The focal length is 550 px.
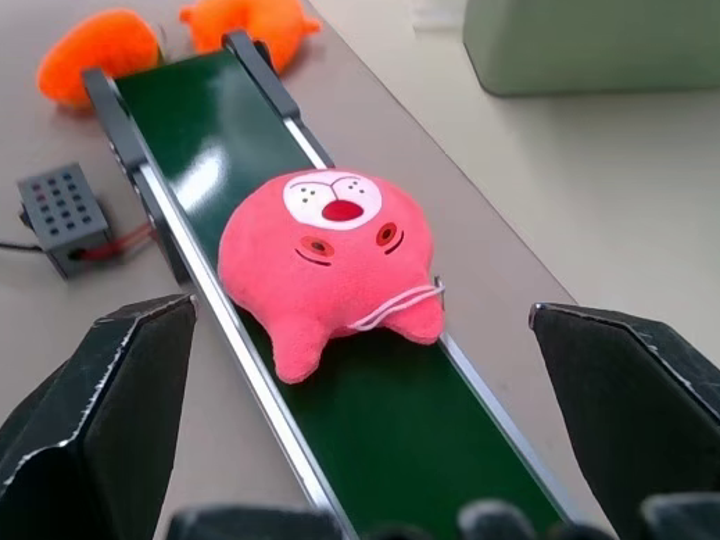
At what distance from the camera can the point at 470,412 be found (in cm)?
23.7

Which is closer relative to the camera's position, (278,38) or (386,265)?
(386,265)

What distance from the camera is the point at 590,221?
0.41 meters

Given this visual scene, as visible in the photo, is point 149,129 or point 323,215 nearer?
point 323,215

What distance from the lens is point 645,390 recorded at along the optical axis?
7.3 centimetres

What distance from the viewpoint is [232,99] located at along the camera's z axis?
0.34 meters

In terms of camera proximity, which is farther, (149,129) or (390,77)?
(390,77)

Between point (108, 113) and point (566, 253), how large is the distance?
310 mm

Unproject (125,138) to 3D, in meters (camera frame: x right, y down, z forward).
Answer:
(-0.134, -0.075, 0.307)

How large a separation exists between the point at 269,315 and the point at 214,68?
20.6 cm

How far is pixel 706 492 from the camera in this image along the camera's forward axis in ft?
0.21

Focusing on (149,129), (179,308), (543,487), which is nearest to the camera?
(179,308)

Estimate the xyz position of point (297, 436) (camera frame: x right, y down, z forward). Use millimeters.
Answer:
(-26, 68, 222)

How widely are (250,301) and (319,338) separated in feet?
0.11

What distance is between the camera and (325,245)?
0.23 m

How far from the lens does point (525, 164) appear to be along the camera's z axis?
43.3cm

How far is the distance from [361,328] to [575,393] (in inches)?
5.51

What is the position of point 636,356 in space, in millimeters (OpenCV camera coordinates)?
(37, 11, 75)

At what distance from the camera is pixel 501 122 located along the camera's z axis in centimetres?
45.6

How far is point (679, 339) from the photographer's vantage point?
0.07 meters

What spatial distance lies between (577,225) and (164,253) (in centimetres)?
28.6

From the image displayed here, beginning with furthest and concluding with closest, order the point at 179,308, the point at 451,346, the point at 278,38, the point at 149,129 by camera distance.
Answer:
1. the point at 278,38
2. the point at 149,129
3. the point at 451,346
4. the point at 179,308

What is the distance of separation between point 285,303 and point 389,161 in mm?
223
